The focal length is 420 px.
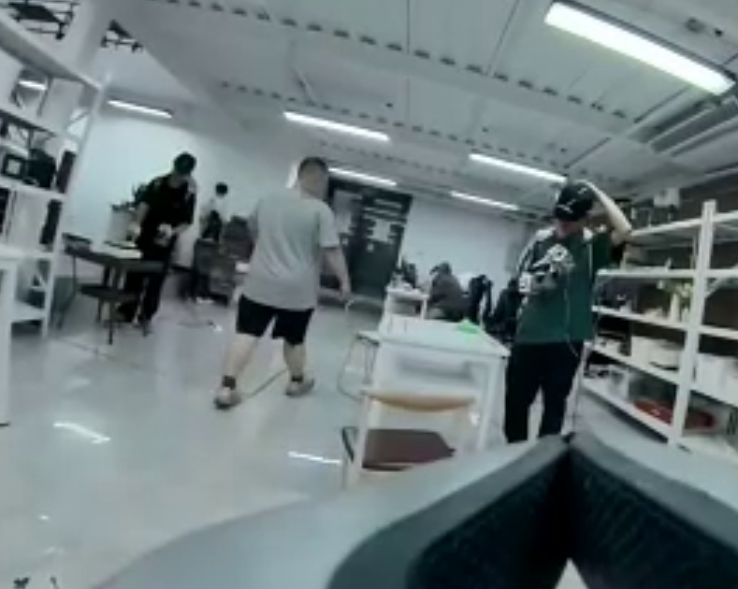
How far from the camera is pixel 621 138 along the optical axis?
10.931ft

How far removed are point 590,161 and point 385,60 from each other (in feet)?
8.294

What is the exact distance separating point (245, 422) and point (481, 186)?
3.413m

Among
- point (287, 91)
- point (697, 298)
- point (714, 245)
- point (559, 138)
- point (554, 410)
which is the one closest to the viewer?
point (554, 410)

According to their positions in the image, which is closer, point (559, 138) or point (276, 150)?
point (559, 138)

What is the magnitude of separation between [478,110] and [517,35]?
145.9 cm

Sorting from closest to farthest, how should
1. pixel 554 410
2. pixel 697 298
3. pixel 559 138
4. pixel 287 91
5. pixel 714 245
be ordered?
pixel 554 410 → pixel 697 298 → pixel 714 245 → pixel 559 138 → pixel 287 91

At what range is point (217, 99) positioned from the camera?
519.3 centimetres

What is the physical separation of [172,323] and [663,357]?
4799 millimetres

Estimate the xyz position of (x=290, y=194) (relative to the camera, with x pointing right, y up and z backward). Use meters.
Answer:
(-0.524, 0.626, -2.840)

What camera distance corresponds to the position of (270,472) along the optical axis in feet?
7.234

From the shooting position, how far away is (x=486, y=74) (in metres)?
3.403

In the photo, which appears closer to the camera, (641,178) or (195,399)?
(195,399)

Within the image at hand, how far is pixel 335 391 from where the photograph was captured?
3512mm

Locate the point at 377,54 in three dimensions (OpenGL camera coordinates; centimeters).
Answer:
(-5.0, 210.0, -352.1)

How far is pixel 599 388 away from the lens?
3940 millimetres

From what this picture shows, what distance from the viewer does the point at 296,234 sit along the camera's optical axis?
282.4cm

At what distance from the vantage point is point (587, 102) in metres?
3.266

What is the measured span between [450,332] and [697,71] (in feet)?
6.868

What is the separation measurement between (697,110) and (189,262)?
6.233 metres

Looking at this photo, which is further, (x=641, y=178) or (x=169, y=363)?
(x=641, y=178)

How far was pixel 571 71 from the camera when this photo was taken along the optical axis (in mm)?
2875

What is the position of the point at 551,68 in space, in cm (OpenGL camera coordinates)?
(138.2, 187.4, -293.8)
